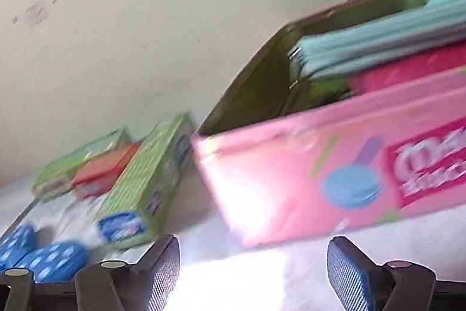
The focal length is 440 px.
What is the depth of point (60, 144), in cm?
61.3
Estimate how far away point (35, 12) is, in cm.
52.5
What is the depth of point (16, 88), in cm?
58.1
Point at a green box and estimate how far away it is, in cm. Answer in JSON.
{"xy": [135, 209], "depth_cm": 28.9}
